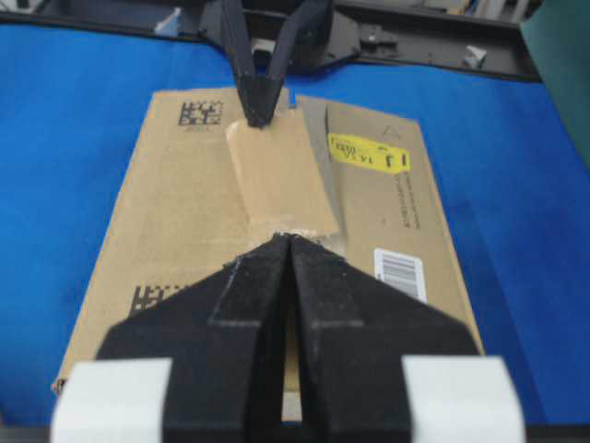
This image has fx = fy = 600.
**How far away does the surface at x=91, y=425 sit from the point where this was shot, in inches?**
Somewhere near 3.1in.

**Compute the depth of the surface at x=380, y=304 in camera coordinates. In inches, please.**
Looks like 4.2in.

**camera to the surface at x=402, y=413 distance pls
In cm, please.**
It's 7.8cm away.

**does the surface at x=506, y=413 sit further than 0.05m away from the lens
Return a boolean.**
True

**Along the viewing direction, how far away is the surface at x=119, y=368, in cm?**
Roughly 8.4cm.

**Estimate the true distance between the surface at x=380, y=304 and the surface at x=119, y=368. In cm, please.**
approx 4.6cm

